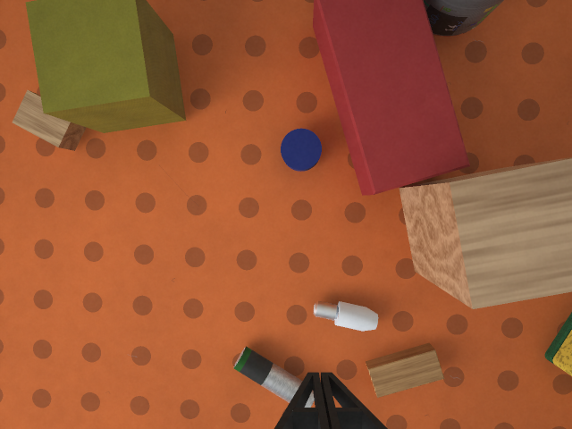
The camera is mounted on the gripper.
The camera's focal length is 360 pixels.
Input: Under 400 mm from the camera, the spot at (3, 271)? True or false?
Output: True
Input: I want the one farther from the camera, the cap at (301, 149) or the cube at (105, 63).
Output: It's the cap.
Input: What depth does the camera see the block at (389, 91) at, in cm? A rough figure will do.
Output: Roughly 18 cm.
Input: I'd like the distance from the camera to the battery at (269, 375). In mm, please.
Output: Depth: 211 mm.
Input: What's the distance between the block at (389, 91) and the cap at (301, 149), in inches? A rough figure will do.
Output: ~2 in
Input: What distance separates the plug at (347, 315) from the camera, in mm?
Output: About 207 mm.
